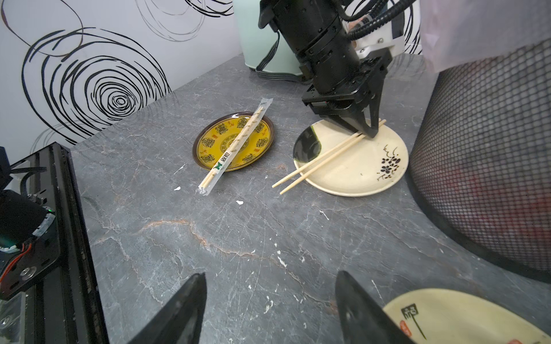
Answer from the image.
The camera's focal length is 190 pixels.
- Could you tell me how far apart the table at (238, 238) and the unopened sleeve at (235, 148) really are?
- 13.8 centimetres
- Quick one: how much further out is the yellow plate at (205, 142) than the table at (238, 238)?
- 12.8 centimetres
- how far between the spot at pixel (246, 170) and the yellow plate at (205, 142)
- 11.2 centimetres
